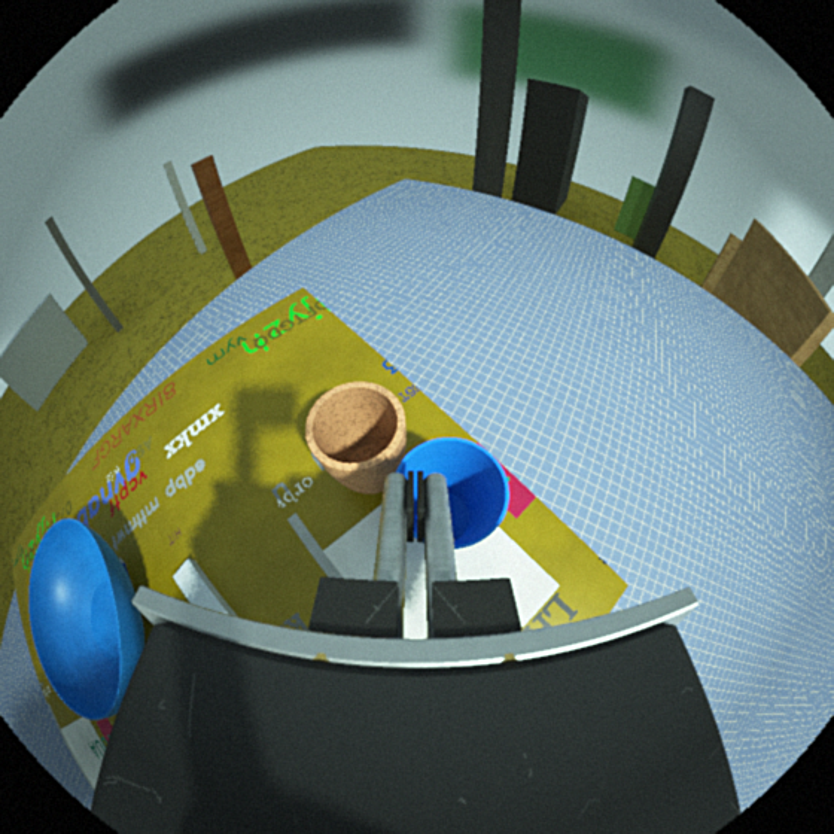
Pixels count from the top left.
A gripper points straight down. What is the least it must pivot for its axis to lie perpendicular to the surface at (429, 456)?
about 83 deg
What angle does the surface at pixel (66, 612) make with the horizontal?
about 45 deg
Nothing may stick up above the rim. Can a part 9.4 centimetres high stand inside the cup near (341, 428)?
no
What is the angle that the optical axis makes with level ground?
about 59 deg
